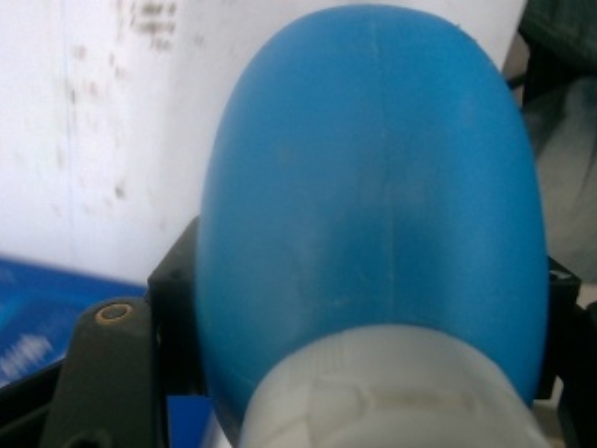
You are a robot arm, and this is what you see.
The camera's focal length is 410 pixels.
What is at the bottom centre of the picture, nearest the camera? A whitish cap
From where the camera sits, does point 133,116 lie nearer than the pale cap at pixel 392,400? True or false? false
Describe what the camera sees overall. A smooth blue bottle with a whitish cap fills the middle of the view, very close to the camera, with black gripper parts on either side of it. Behind it is a white surface with some dark specks, and there is a blue area with blurry pale markings at the lower left.
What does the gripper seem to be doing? Grasping or holding a bottle
